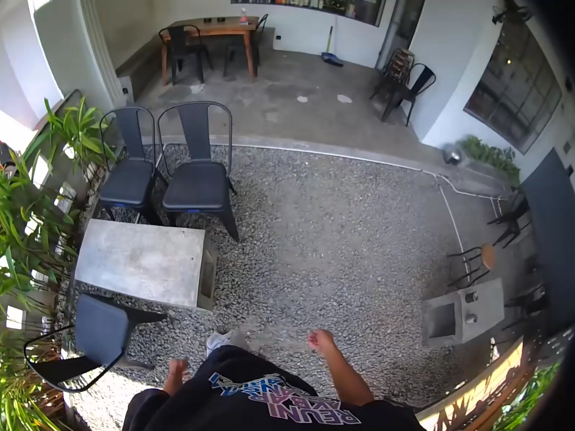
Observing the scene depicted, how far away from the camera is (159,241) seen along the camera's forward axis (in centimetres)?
97.0

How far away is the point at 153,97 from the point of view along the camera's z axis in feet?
6.222

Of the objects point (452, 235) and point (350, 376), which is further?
point (452, 235)

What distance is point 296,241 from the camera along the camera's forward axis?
160.4 cm

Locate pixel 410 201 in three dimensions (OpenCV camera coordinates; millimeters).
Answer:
(1211, -130, 1914)

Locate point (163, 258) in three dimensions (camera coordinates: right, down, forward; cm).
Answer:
(-59.5, 21.4, 93.6)

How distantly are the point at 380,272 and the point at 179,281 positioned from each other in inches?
54.47

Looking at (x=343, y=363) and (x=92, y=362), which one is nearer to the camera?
(x=343, y=363)

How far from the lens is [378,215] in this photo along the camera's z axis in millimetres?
1774

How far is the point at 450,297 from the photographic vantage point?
1161 mm

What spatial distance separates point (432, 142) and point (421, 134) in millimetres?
164

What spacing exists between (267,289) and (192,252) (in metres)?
0.627

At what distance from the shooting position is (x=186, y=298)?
0.882m

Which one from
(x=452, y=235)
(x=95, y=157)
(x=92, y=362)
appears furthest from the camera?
(x=452, y=235)

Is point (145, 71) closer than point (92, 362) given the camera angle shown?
No

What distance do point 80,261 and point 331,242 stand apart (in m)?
1.670

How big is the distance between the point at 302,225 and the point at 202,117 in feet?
3.373

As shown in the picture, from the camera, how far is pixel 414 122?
2023 mm

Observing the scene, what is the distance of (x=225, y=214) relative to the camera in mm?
1296

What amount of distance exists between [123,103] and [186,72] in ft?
2.711

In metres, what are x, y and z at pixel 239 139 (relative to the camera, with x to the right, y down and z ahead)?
(-0.422, -0.693, 1.899)

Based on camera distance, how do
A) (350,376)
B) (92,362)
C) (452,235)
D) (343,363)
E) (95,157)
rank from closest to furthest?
(350,376) → (343,363) → (92,362) → (95,157) → (452,235)

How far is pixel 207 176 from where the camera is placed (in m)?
1.250
